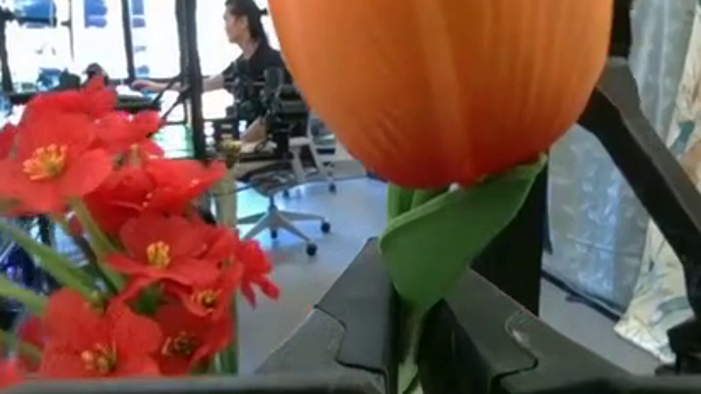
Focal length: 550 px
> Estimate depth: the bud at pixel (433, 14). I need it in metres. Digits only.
0.062
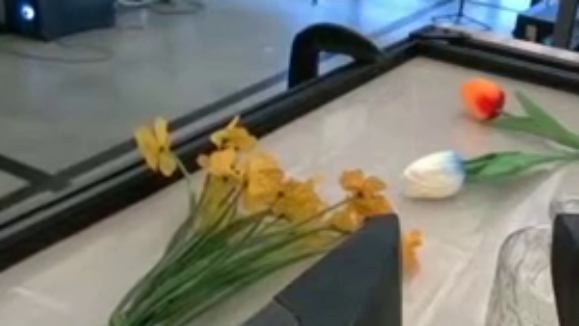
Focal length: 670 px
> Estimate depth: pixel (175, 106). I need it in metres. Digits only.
2.717
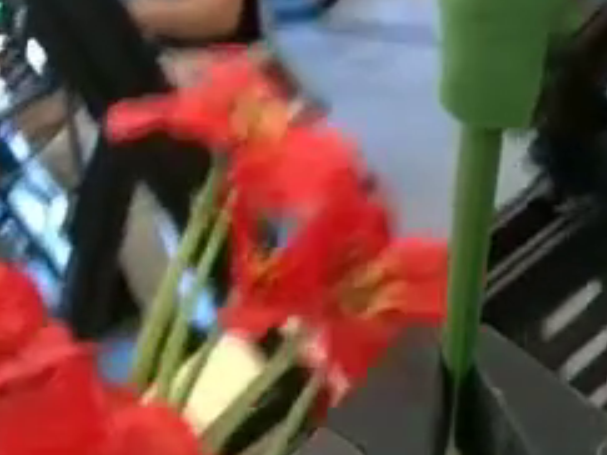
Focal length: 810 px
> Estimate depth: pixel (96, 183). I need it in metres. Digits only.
0.396
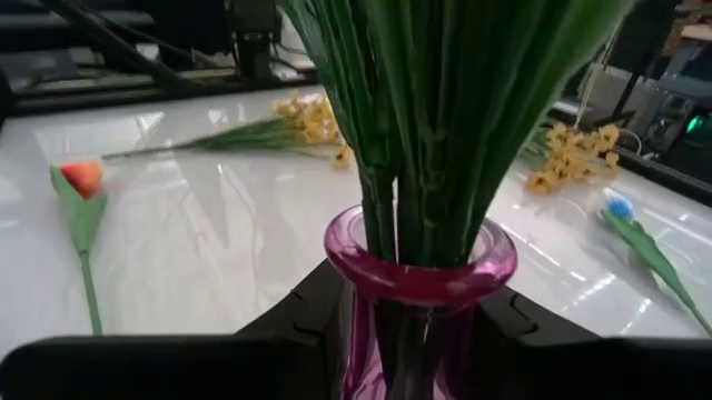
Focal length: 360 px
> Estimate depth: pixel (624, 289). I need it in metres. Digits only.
0.300
